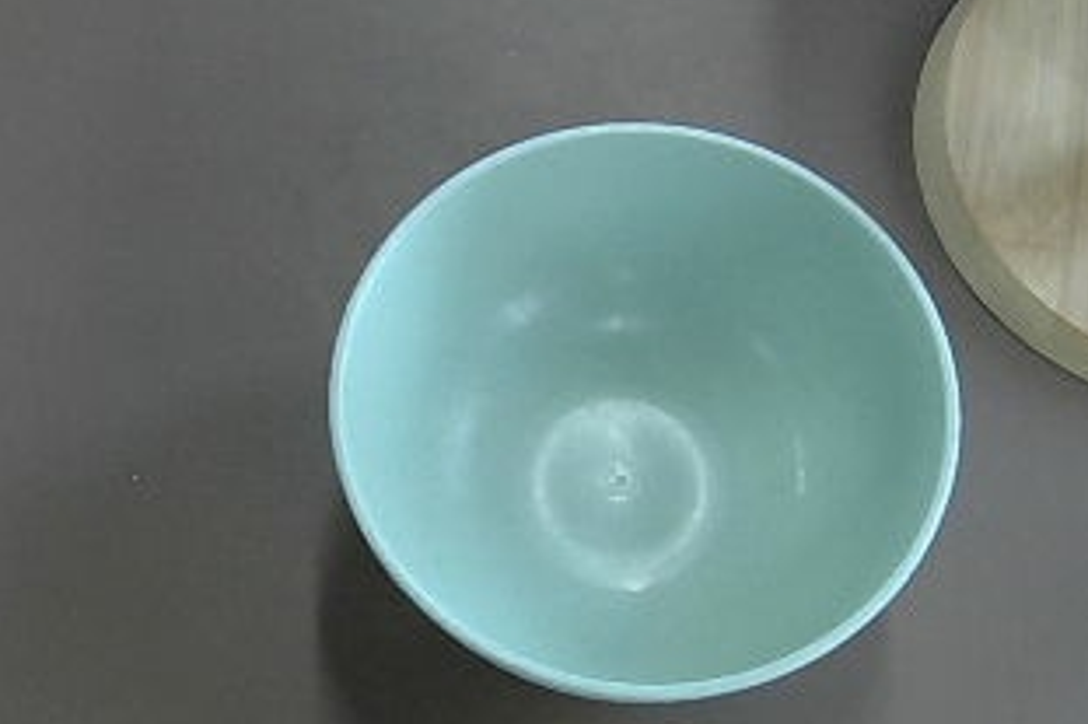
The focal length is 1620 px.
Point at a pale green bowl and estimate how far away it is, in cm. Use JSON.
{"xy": [645, 400], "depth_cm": 39.2}
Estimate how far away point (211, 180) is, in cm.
43.0
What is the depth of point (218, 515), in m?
0.399
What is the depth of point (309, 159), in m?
0.431
